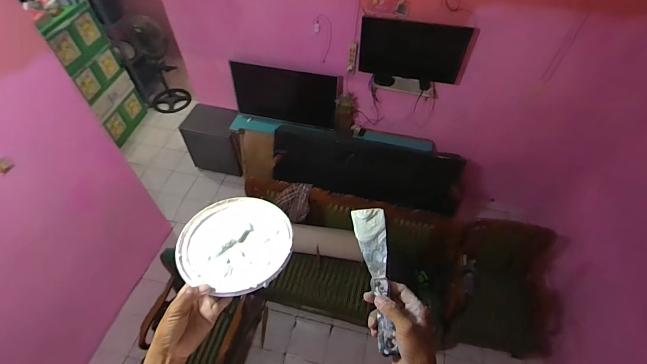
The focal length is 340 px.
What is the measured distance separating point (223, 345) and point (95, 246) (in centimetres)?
108.7

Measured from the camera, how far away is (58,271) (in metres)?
1.916

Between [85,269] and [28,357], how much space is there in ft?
1.607

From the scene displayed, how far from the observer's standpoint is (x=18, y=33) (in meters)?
1.887

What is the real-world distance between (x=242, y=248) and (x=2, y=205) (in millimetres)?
2144

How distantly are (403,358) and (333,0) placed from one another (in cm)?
267.9

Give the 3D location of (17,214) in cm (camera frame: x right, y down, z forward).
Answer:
(-177.5, 18.9, 194.6)

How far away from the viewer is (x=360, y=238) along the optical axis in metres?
0.515

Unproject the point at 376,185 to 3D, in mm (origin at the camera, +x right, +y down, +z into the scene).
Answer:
(422, 24, 2663)

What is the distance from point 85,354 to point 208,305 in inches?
87.14

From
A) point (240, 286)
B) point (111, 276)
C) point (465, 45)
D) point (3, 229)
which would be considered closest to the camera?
point (240, 286)

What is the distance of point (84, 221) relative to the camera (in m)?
2.307

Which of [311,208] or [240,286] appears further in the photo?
[311,208]

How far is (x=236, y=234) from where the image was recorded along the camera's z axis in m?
0.561

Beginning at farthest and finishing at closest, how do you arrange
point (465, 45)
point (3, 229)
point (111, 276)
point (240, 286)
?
point (465, 45)
point (111, 276)
point (3, 229)
point (240, 286)

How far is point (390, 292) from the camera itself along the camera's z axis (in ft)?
1.591

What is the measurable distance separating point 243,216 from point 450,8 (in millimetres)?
2396

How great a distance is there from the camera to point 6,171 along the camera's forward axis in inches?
75.20

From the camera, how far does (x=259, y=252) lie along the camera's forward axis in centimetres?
53.8

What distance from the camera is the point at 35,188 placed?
6.759ft

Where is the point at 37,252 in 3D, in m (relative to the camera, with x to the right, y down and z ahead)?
(-1.640, 0.402, 1.924)

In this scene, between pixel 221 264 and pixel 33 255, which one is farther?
pixel 33 255

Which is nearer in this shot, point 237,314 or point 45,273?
point 45,273
